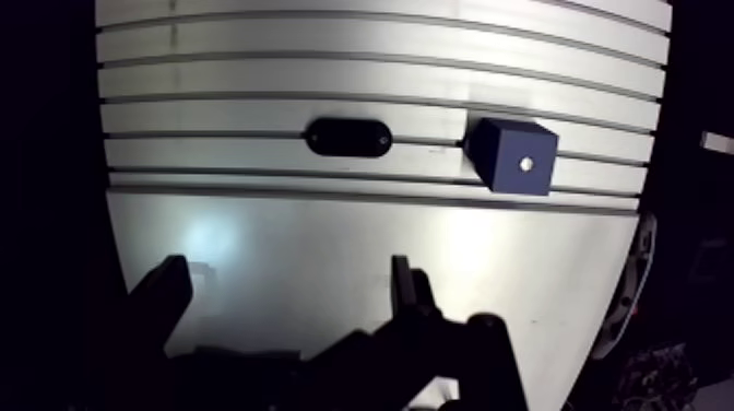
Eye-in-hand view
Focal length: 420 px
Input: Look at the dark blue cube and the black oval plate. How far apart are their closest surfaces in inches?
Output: 4 inches
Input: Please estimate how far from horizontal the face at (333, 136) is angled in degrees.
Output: 15°
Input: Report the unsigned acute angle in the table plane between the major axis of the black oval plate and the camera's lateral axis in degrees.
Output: 4°
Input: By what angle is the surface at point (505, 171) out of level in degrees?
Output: 1°
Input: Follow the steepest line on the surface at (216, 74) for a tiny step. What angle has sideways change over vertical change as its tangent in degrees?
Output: 90°
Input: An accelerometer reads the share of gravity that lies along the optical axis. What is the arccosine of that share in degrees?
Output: 21°
